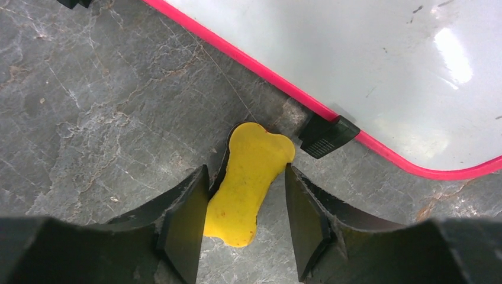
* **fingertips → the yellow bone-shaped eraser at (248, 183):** 1.1 cm
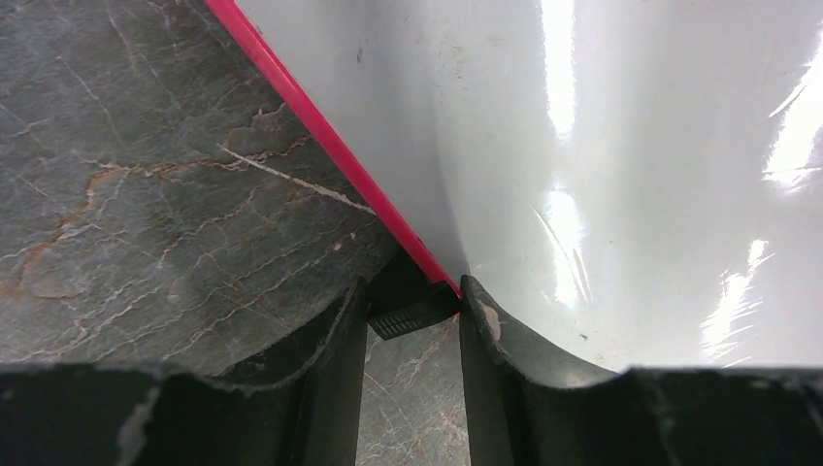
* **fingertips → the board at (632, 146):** 9.8 cm
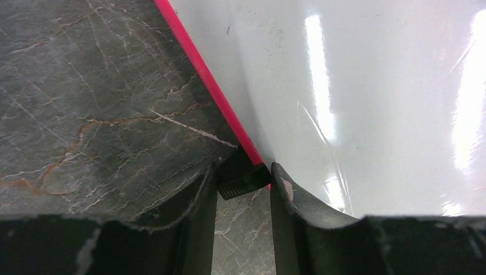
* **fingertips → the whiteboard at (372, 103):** 10.2 cm
